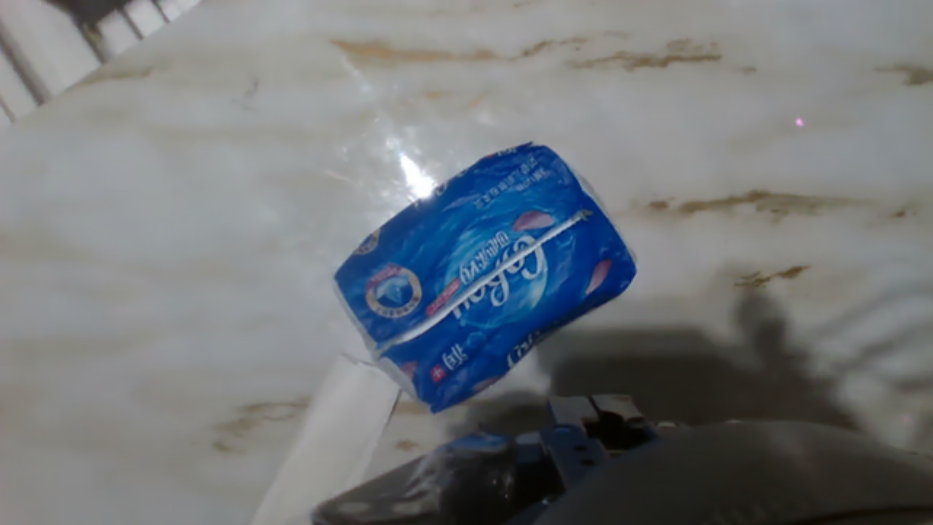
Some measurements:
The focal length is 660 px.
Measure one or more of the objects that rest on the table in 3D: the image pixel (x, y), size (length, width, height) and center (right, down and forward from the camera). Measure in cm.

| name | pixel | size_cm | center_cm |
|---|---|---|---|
| blue tissue pack | [459, 285] | [14.1, 10.5, 4.8] | [0.8, 0.6, 36.9] |

